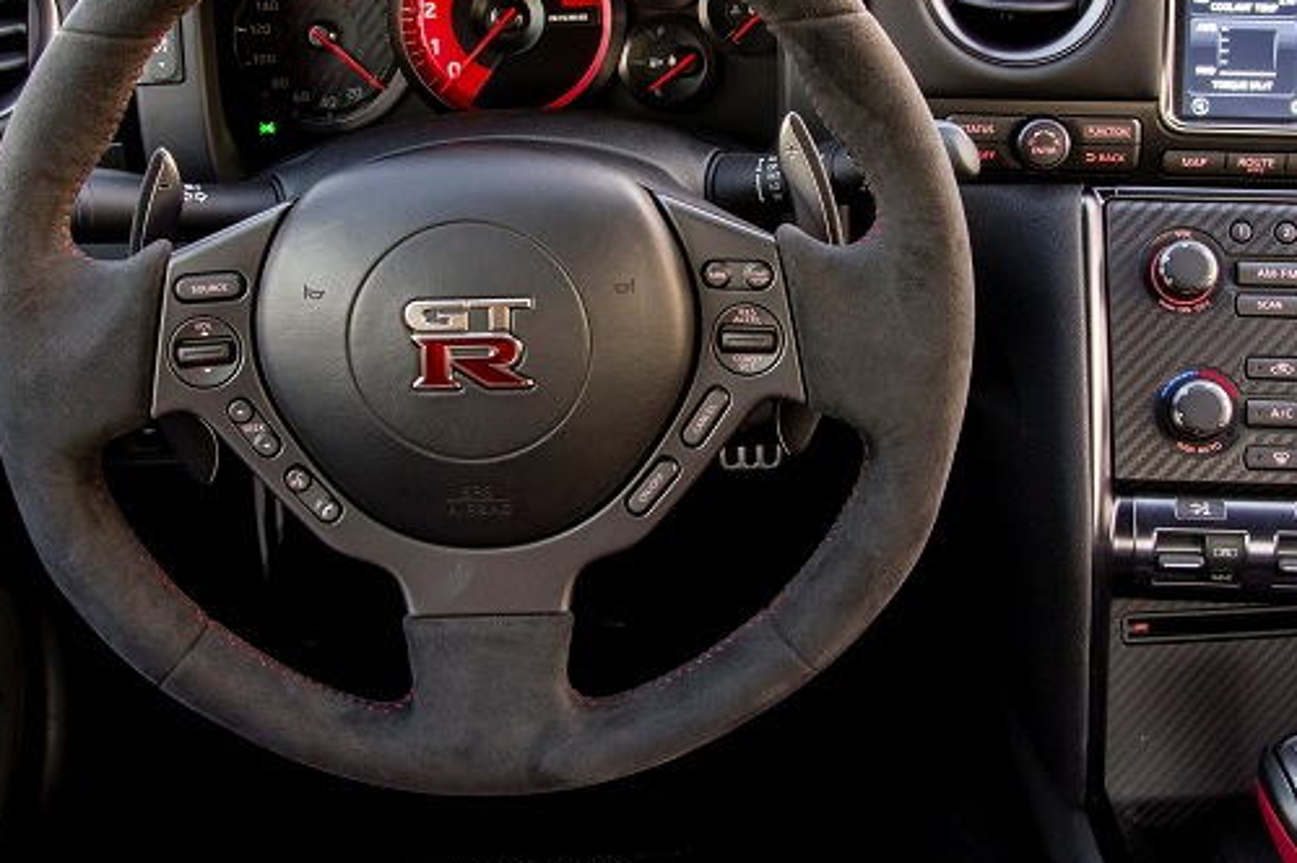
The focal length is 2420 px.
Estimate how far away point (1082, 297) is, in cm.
119.9
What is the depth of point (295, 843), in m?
1.512
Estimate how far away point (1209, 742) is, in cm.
125.9
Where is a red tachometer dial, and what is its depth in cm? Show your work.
Pixel: (505, 14)
Opposite edges: (404, 3), (614, 24)
Size in pixels = sqrt((614 - 404)^2 + (24 - 3)^2) = 211 px
Real size ≈ 10.1 cm
Distance = focal length * real size / size in pixels = 2420 * 10.1 / 211 = 115.8 cm
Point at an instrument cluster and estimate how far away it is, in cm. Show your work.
Pixel: (479, 29)
Opposite edges: (214, 35), (765, 29)
Size in pixels = sqrt((765 - 214)^2 + (35 - 29)^2) = 551 px
Real size ≈ 26.5 cm
Distance = focal length * real size / size in pixels = 2420 * 26.5 / 551 = 116.4 cm
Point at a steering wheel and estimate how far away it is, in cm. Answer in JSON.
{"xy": [474, 336], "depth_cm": 97.7}
